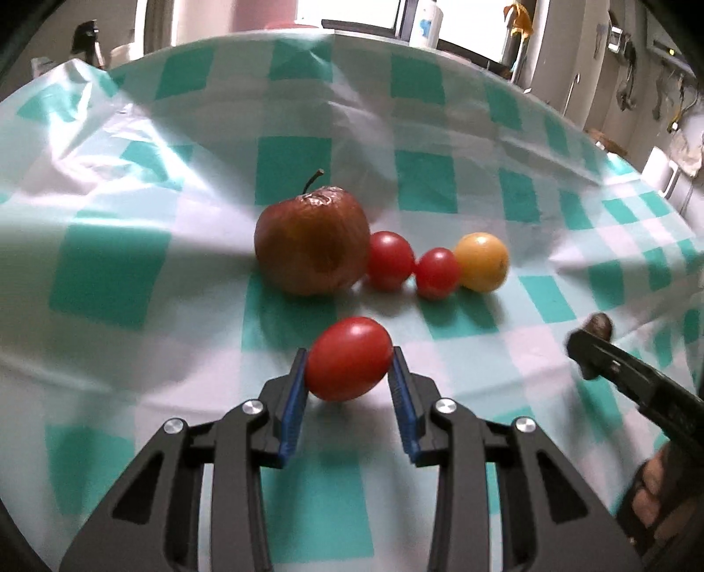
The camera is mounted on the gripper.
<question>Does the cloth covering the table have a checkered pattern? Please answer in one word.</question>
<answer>Yes</answer>
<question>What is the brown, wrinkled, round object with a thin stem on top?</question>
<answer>It is a shriveled brown fruit that resembles an old apple.</answer>
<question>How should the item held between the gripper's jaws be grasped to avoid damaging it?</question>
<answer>Gently, with light pressure.</answer>
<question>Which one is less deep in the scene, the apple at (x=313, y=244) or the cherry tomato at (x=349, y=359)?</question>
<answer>the cherry tomato</answer>
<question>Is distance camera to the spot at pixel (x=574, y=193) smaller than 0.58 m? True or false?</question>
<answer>true</answer>
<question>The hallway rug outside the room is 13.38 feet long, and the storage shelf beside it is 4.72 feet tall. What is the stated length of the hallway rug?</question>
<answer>The hallway rug is stated to be 13.38 feet long.</answer>
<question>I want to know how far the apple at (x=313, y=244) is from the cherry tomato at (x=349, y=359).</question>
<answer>0.063 m</answer>
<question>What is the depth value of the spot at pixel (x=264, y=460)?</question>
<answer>0.064 m</answer>
